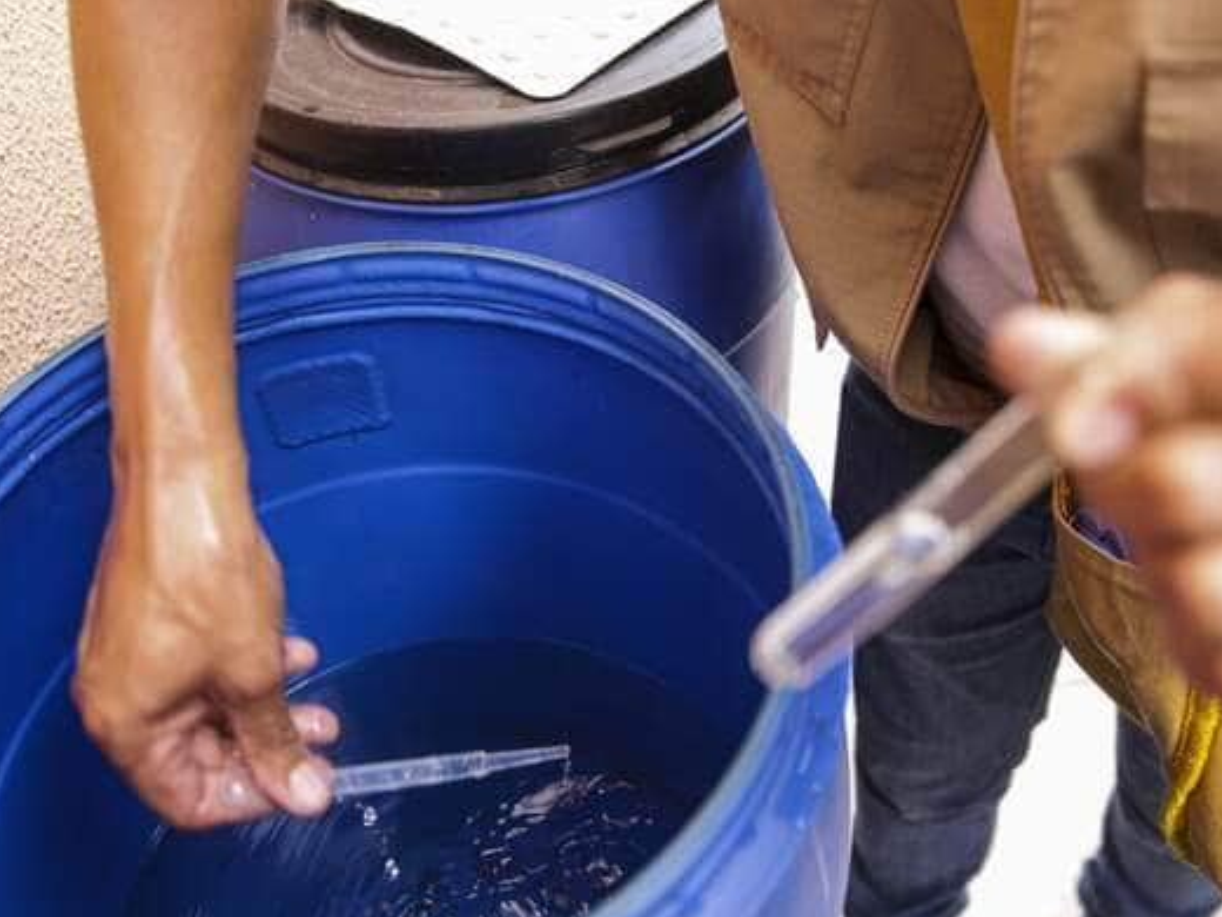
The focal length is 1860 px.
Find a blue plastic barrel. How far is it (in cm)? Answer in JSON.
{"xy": [534, 158], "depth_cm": 187.4}
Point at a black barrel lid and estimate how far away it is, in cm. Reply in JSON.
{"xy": [473, 116], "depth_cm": 187.7}
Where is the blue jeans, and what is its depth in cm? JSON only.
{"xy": [974, 732], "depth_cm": 192.5}
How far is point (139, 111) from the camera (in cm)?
143.1
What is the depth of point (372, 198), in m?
1.890
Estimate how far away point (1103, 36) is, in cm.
121.1
